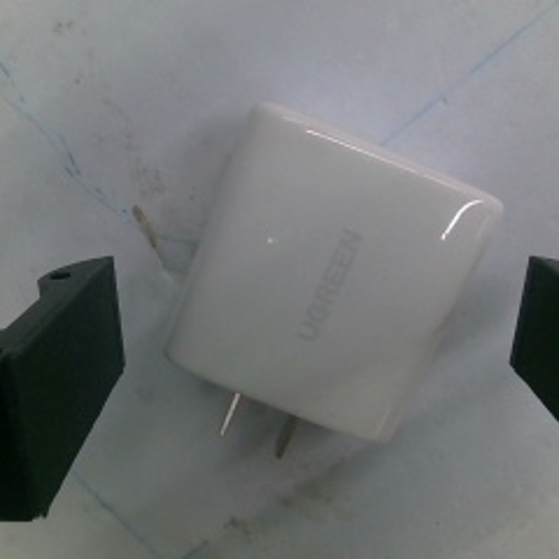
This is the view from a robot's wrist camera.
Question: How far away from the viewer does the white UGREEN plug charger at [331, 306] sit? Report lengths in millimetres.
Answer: 86

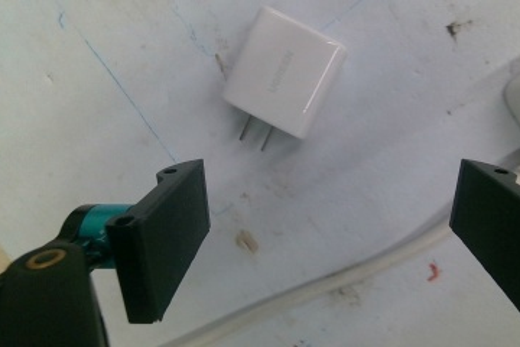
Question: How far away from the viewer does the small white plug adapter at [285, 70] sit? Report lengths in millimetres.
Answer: 147

